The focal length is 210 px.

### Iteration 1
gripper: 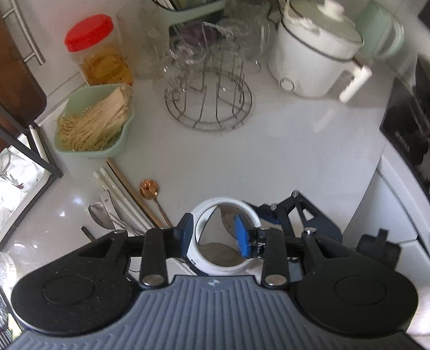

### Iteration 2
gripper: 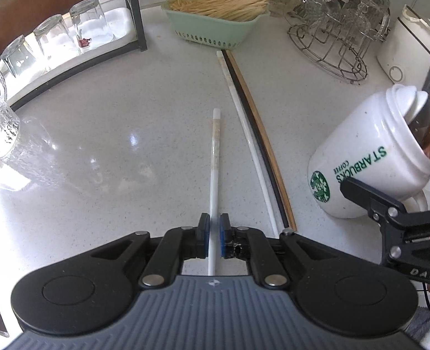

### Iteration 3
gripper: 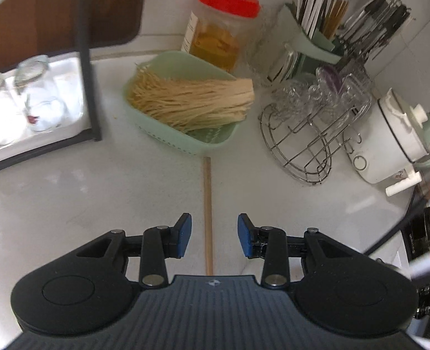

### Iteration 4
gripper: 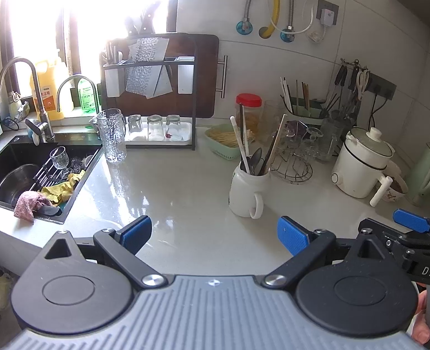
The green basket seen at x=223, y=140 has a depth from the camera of 67 cm.
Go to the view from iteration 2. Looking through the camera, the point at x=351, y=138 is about 13 cm away.
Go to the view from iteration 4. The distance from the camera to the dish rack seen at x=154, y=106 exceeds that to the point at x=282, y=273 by 62 cm.
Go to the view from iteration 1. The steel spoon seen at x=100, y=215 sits 30 cm from the camera.
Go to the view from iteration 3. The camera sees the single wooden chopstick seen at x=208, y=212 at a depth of 25 cm.
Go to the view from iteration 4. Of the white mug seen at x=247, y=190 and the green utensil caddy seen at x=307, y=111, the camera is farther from the green utensil caddy.
